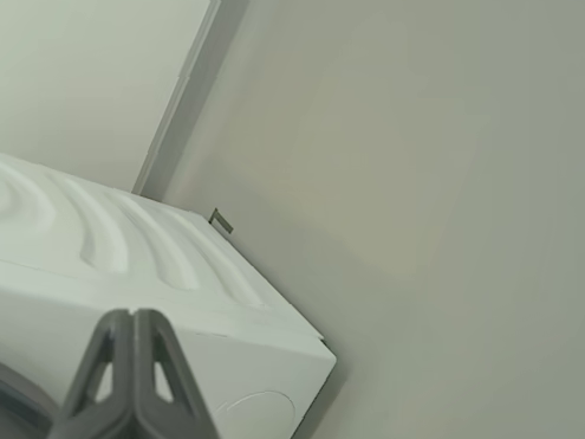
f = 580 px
Find the distance between the spot at [500, 315] and the camera. Answer in meters. Just the number.
=> 0.556
does the camera sit more than 0.45 m from the spot at [286, 395]
(Y/N)
=> Y
The spot at [530, 316] and the spot at [207, 36]: which one is nearer to the camera?
=> spot at [530, 316]
